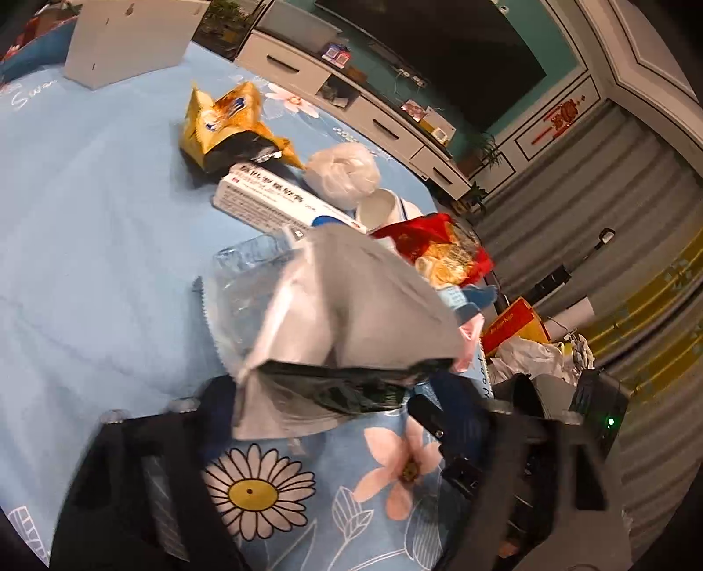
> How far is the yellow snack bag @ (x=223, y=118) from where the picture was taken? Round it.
It's about 17 cm away.
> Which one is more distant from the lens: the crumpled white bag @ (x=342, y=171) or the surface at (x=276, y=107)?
I'd go with the surface at (x=276, y=107).
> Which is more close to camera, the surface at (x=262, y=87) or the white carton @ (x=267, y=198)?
It looks like the white carton @ (x=267, y=198) is nearer.
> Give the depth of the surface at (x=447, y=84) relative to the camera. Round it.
150 cm, roughly.
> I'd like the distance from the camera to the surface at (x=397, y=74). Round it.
Looks like 151 cm.
